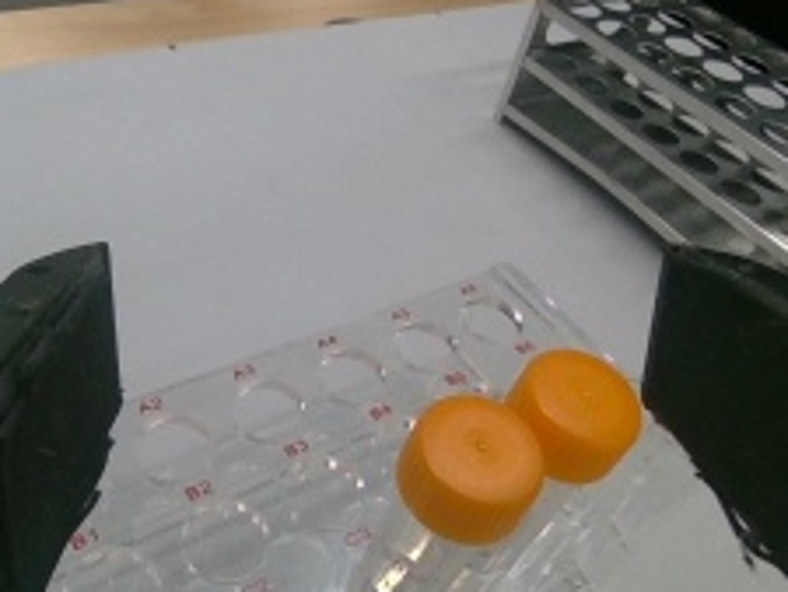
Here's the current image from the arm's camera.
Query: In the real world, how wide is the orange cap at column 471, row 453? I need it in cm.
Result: I'd say 2.0 centimetres.
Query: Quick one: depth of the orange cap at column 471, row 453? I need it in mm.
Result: 113 millimetres from the camera.
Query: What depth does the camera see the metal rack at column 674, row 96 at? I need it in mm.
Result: About 335 millimetres.
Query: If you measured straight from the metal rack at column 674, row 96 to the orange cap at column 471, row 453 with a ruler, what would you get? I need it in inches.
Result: Straight line: 11.1 inches.
